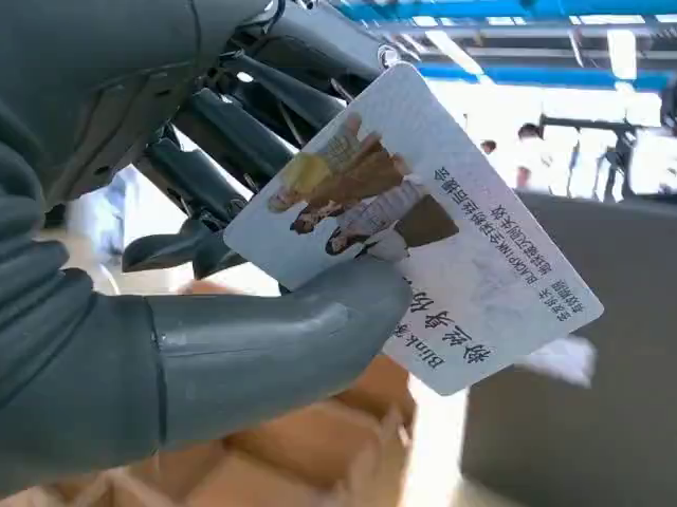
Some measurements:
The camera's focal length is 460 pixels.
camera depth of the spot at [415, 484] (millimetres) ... 379
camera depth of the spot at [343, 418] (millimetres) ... 249
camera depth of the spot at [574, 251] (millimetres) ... 273
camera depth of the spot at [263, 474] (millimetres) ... 294
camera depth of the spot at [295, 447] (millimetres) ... 274
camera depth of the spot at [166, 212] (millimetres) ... 898
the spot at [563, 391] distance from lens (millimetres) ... 302
